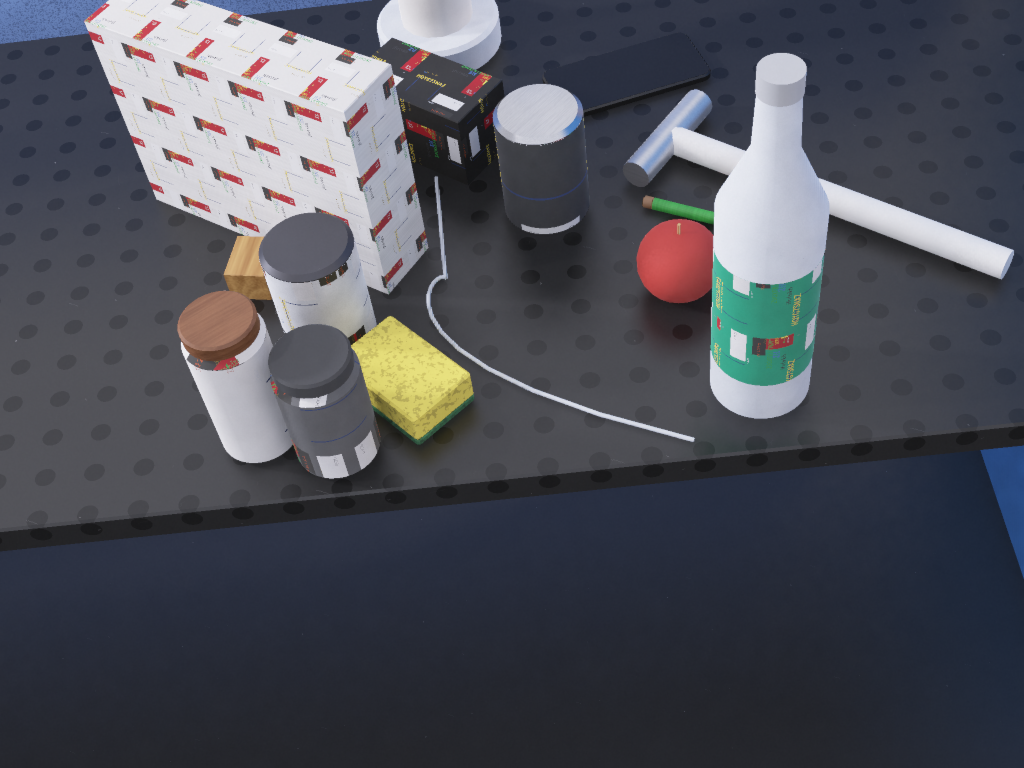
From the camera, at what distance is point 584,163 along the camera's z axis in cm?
115.2

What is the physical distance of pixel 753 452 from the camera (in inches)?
40.42

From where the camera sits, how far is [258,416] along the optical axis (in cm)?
101.6

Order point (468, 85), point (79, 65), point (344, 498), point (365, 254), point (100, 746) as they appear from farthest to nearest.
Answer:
1. point (100, 746)
2. point (79, 65)
3. point (468, 85)
4. point (365, 254)
5. point (344, 498)

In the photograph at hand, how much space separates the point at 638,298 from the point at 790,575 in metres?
0.703

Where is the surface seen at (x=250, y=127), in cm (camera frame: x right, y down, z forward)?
(-20.7, -20.3, 108.9)

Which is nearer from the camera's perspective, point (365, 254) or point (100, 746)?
point (365, 254)

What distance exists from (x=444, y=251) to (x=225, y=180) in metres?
0.195

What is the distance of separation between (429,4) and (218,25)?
26.3 centimetres

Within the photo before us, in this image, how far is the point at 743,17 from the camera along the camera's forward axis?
134.6 centimetres

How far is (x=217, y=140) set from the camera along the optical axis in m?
1.130

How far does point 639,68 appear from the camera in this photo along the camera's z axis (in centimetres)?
130.1

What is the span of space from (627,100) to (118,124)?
1.614ft

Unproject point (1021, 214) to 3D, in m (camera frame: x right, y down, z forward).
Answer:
(0.425, -0.141, 1.149)

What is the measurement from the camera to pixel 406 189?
3.682 feet

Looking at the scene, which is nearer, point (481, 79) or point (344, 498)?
point (344, 498)

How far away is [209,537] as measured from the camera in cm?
183.3
